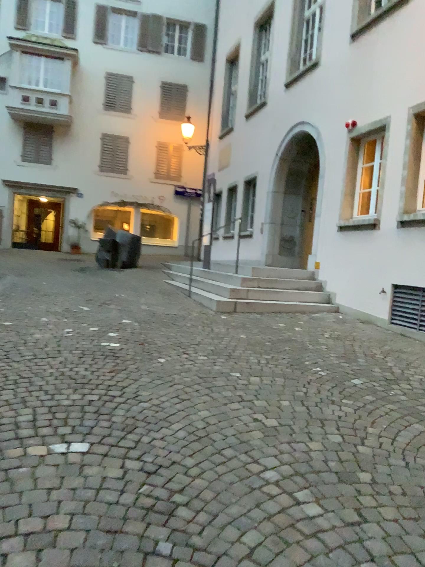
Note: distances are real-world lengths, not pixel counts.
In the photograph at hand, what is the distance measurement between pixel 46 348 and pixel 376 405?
2.91 meters

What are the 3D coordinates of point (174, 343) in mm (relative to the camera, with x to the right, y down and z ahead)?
(-383, 687, 4867)

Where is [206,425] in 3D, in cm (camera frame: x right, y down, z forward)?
(-4, 96, 303)

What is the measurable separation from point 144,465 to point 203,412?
0.82 metres

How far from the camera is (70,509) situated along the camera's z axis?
205 cm

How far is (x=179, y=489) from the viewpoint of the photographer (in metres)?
2.29

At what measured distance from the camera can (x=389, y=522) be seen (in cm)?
216

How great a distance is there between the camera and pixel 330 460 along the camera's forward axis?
268 centimetres

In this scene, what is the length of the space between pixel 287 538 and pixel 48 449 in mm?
1329

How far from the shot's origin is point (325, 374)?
421 centimetres

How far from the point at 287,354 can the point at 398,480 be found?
7.49ft

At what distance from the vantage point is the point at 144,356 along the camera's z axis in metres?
4.36

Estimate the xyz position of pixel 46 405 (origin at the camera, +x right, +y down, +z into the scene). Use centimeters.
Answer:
(-109, 85, 310)

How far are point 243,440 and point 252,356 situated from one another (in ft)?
5.84

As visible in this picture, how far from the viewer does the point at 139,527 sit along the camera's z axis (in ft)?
6.49

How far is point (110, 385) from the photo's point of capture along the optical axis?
3576mm

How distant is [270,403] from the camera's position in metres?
3.46
